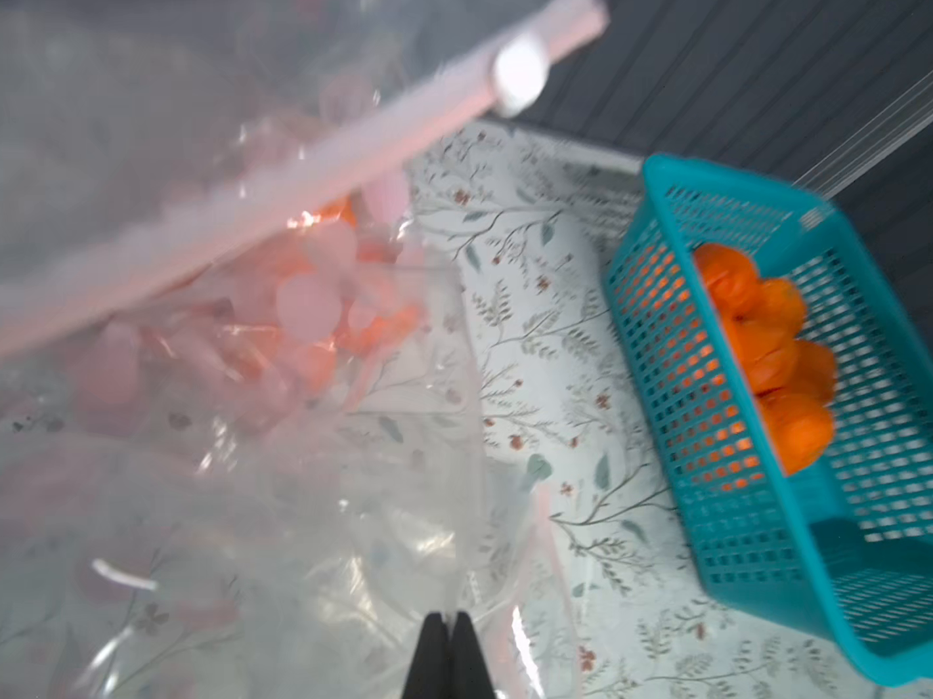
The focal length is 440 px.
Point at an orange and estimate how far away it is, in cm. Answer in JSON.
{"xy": [727, 268], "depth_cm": 39.8}
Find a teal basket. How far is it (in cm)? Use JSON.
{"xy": [888, 550], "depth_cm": 38.2}
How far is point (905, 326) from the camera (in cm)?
39.4
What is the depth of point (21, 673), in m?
0.191
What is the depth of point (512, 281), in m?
0.391
